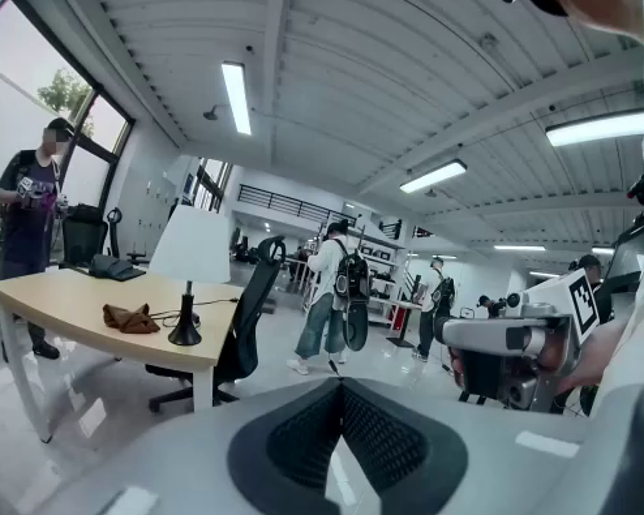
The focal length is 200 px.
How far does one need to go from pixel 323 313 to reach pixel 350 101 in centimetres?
237.2

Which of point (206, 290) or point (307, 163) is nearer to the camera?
point (206, 290)

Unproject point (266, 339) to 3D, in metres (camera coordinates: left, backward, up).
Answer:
(0.719, -2.328, -1.029)

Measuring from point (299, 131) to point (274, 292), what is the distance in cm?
297.8

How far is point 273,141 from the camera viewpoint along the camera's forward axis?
9.999 feet

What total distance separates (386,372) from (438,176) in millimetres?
2575

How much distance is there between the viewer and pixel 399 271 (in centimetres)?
421.2

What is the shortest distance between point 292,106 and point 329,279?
2249mm

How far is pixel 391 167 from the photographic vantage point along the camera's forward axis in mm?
2970

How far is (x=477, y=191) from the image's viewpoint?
107.77 inches

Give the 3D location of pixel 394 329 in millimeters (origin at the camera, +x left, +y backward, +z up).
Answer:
(-1616, -4018, -1594)

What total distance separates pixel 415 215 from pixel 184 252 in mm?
4891

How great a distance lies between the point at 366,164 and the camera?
330.4 centimetres

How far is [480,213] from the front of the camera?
10.376 feet

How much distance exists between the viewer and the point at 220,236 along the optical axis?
496 millimetres

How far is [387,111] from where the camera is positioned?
6.443 ft

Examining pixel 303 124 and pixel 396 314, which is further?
pixel 396 314

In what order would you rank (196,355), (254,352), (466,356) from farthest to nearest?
(254,352) > (196,355) > (466,356)

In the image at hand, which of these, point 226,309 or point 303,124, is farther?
point 303,124

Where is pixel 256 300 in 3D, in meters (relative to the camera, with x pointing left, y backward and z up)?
(0.316, -0.905, -0.201)

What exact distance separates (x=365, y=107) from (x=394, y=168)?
115.8 cm

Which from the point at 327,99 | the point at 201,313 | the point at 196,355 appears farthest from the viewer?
the point at 327,99

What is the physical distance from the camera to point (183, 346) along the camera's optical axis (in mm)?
445
